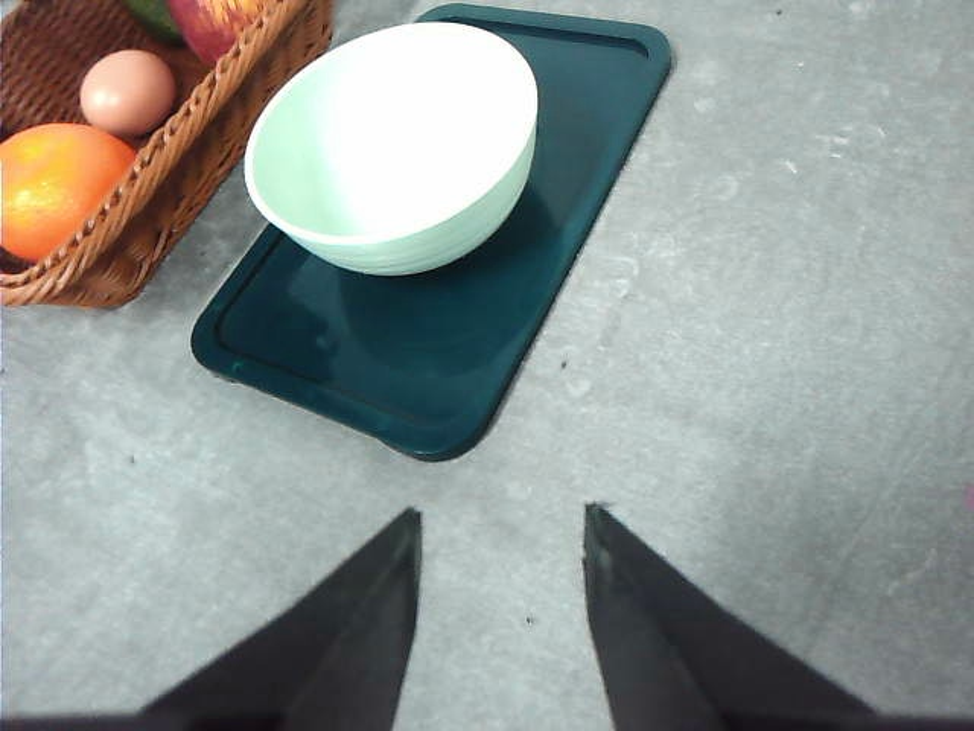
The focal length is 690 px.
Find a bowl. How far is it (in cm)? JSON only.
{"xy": [390, 156], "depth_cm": 35.8}
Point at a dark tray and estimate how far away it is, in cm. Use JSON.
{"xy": [407, 358], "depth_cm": 31.4}
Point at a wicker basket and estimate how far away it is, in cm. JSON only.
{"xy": [55, 38], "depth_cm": 42.8}
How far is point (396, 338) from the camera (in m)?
0.321
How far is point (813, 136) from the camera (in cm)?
33.3
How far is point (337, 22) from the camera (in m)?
0.460
